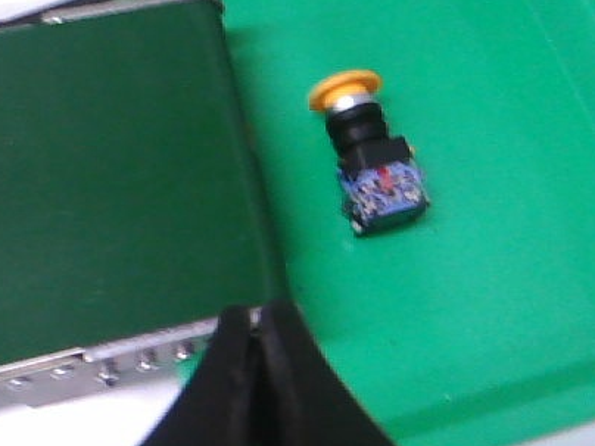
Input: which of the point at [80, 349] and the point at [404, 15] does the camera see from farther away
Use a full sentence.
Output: Between the point at [80, 349] and the point at [404, 15], the more distant from the lens is the point at [404, 15].
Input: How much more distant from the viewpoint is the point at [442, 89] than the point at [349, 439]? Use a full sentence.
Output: The depth of the point at [442, 89] exceeds that of the point at [349, 439] by 314 mm.
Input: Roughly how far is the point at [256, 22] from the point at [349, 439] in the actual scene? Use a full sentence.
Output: The vector from the point at [256, 22] to the point at [349, 439] has a length of 346 mm.
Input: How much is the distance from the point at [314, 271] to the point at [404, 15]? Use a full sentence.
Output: The vector from the point at [314, 271] to the point at [404, 15] has a length of 163 mm.
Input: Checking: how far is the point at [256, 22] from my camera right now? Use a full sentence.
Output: From the viewpoint of this photo, the point at [256, 22] is 396 mm away.
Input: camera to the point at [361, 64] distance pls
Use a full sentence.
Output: The point at [361, 64] appears at a camera distance of 393 mm.
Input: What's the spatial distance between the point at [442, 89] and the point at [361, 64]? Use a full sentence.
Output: distance from the point at [442, 89] to the point at [361, 64] is roughly 45 mm
